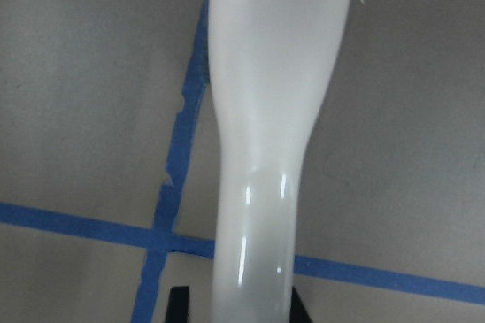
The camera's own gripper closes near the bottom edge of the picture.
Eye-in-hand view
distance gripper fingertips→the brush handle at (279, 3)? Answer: About 4.5 in
